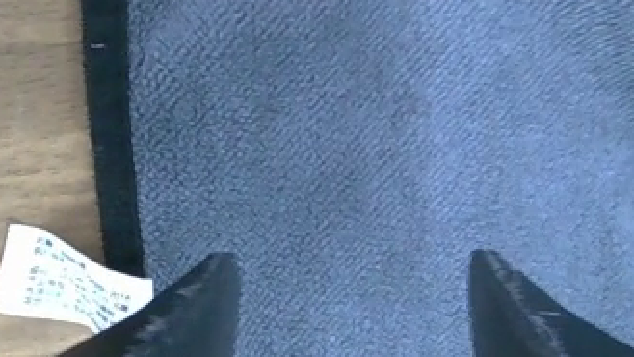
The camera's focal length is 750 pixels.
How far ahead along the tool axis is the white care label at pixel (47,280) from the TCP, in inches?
0.3
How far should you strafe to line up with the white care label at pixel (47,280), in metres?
0.068 left
